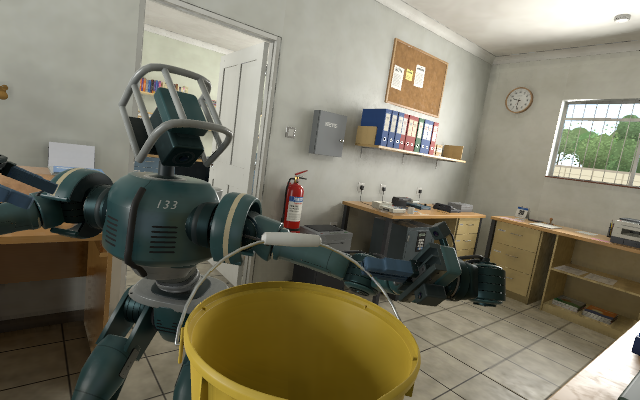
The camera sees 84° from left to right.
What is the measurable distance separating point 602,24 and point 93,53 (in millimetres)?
4012

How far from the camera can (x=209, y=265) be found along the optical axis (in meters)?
3.448

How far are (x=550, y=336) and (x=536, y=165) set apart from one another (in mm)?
1992

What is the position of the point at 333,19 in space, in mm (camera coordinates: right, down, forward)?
(110, -1476, 2926)

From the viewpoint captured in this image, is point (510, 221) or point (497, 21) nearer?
point (497, 21)

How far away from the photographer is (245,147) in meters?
2.968

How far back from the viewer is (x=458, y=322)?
2956mm

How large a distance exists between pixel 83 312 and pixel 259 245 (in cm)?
197.8

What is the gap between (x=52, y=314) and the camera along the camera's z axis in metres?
2.103

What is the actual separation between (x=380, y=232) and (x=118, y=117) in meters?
2.301

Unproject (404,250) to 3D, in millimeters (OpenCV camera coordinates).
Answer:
(745, 445, 3156)

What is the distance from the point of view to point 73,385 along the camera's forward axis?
1.662m

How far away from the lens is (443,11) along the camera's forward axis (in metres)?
3.363

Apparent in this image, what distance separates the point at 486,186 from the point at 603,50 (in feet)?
5.880

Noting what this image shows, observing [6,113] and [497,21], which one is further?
[497,21]

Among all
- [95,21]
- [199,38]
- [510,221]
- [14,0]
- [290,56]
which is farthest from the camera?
[199,38]

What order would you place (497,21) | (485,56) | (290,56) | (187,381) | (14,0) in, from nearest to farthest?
(187,381) < (14,0) < (290,56) < (497,21) < (485,56)

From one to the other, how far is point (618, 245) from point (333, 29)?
3.002 meters

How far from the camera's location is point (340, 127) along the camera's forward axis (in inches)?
121.00

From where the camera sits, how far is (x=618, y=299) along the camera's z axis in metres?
3.471

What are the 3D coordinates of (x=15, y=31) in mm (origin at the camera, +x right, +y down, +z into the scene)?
(-1516, -839, 1781)

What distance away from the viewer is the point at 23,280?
1953mm

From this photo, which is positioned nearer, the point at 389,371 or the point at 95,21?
the point at 389,371
